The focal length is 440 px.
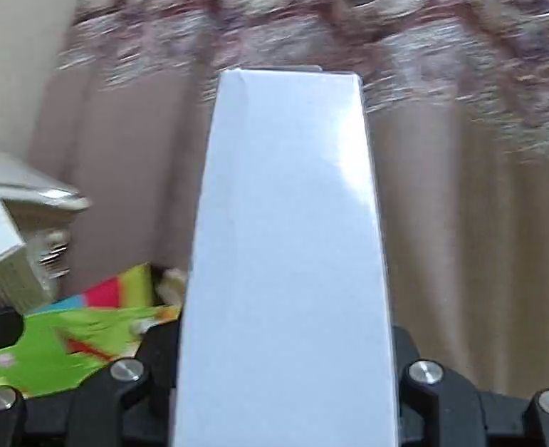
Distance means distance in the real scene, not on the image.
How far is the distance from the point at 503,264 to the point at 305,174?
59.6 cm

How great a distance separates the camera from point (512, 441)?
6.8 centimetres

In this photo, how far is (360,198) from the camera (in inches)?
3.74

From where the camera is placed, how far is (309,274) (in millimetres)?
86

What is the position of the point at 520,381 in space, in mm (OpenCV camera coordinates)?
(385, 262, 587)

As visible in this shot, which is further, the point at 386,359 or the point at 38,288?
the point at 38,288

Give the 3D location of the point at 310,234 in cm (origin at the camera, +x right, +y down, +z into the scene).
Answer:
(0.7, 0.2, 9.1)

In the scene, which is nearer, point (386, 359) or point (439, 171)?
point (386, 359)

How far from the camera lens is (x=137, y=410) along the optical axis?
0.077 meters

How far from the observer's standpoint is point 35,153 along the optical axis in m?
1.012

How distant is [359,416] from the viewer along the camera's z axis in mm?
72

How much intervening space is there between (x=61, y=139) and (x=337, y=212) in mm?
1026

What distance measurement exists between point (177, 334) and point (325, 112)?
65 mm

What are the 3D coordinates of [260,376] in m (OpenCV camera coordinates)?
(-0.002, 0.028, 0.076)

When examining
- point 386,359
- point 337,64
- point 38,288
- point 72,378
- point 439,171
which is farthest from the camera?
point 337,64

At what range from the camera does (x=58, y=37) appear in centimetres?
98.6

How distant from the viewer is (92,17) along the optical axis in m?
0.944

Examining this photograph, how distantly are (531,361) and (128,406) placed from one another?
677mm

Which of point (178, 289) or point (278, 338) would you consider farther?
point (178, 289)

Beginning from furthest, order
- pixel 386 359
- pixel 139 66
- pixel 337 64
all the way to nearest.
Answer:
pixel 139 66 → pixel 337 64 → pixel 386 359

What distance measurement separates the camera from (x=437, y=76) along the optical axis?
0.632 m

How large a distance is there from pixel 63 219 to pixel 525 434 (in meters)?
0.749

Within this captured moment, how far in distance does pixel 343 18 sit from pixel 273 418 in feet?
2.477
